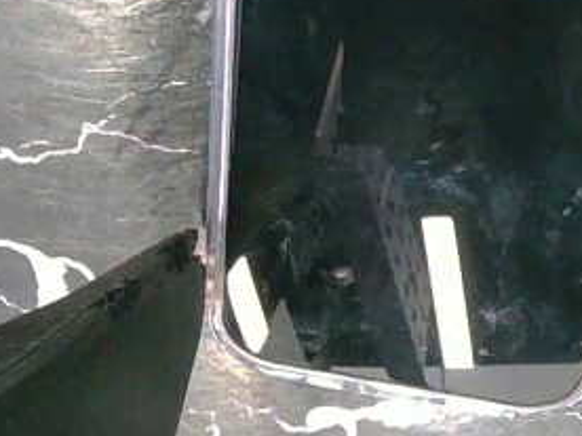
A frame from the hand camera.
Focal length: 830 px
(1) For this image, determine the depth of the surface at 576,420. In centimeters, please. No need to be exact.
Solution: 17 cm
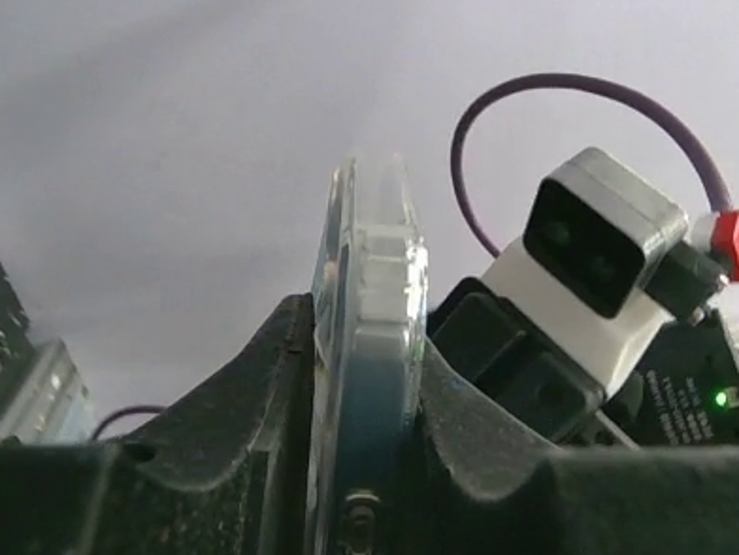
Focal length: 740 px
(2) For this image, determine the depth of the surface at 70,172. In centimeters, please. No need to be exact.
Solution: 74 cm
